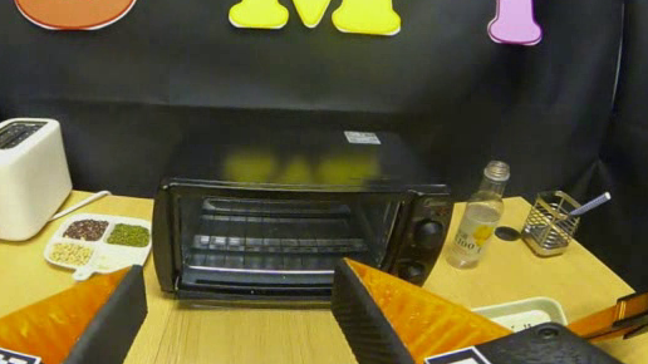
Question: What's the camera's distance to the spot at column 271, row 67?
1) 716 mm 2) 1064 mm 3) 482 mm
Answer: 1)

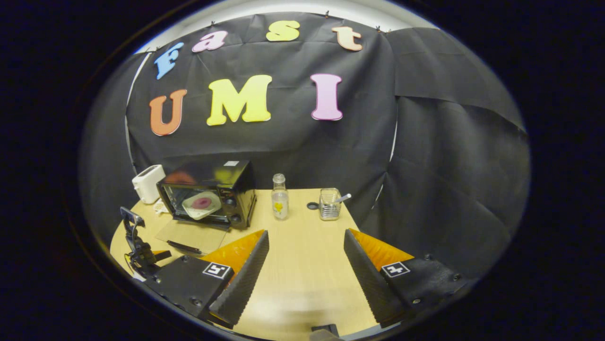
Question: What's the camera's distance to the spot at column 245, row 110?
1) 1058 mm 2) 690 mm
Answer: 2)

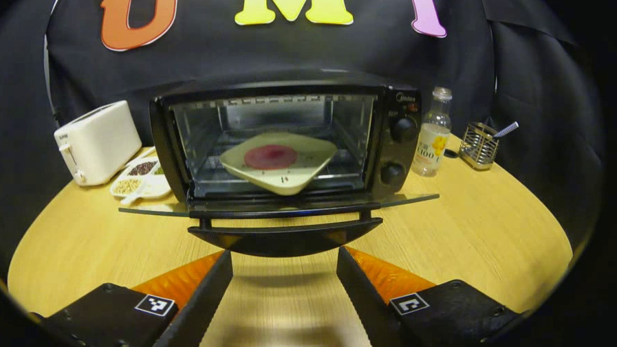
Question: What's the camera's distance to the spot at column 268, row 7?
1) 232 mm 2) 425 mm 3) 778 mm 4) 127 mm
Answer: 2)

